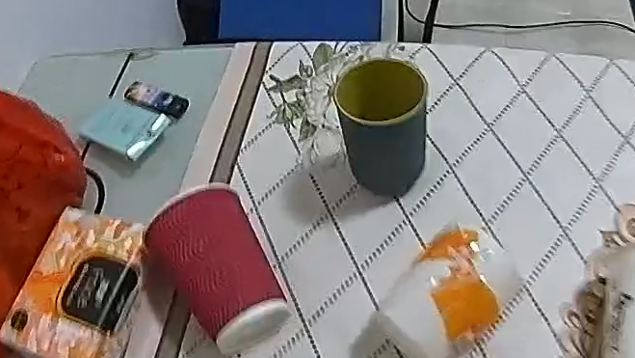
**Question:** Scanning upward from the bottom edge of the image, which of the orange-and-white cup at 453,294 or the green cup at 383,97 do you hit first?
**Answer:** The orange-and-white cup

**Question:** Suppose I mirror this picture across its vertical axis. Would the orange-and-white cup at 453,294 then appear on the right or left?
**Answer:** Left

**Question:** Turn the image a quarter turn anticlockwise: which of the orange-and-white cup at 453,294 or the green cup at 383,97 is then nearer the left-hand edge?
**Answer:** The green cup

